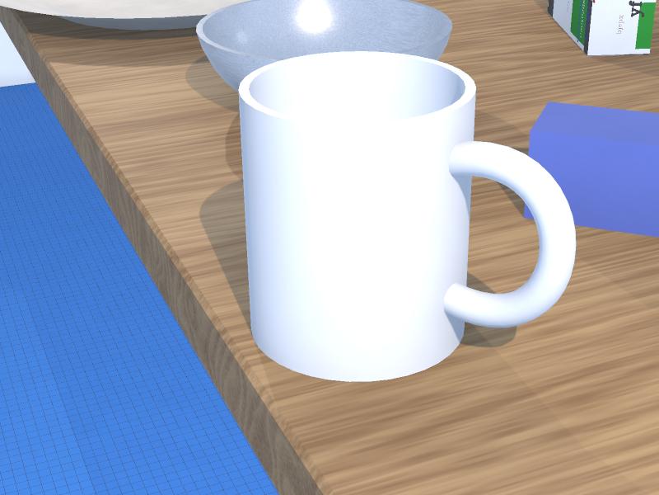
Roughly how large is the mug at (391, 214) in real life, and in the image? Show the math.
Actual span ≈ 9.5 cm
Edges: (245, 222), (568, 205)
Span in pixels = √((568 - 245)² + (222 - 205)²) = 323 px
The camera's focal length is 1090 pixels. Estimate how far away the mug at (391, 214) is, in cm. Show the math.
Depth = focal length × actual span / span in pixels = 1090 × 9.5 / 323 = 32.1 cm
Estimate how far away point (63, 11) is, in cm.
69.0
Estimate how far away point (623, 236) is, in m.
0.41
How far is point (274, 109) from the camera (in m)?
0.34
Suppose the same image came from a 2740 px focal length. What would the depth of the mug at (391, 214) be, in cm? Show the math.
Depth = focal length × actual span / span in pixels = 2740 × 9.5 / 323 = 80.6 cm
